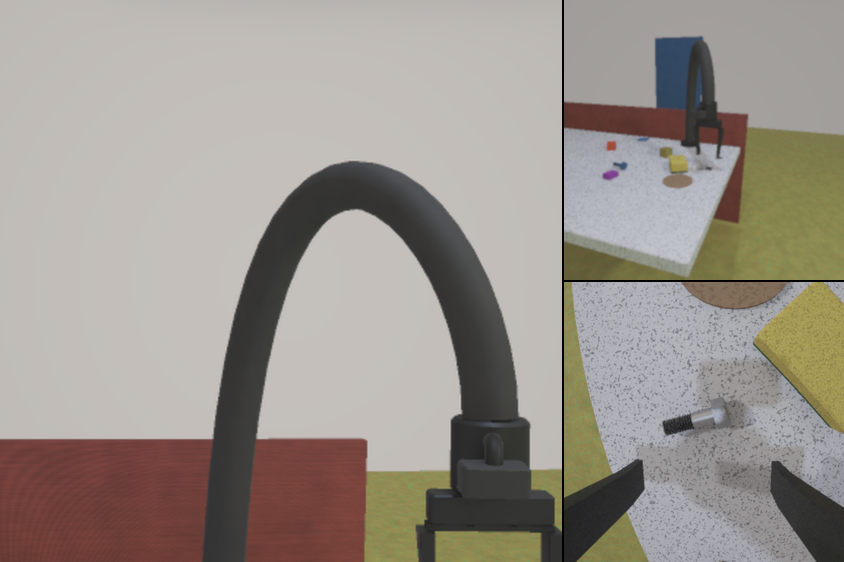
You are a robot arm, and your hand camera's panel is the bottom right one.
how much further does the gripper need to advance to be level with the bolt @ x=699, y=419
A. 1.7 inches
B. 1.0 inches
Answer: B
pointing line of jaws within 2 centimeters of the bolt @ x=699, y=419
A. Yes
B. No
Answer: B
